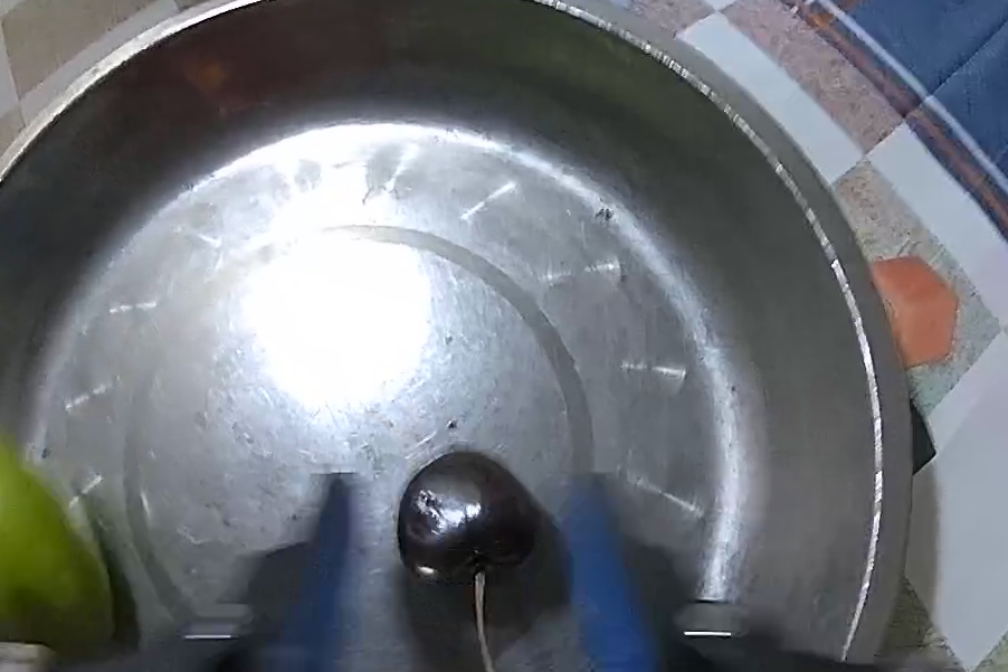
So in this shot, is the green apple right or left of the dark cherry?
left

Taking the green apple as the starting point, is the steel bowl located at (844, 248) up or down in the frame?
up

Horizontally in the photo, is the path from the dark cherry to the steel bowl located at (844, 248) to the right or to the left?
right

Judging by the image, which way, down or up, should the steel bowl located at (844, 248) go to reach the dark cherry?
down

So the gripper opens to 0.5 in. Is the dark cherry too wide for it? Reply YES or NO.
YES

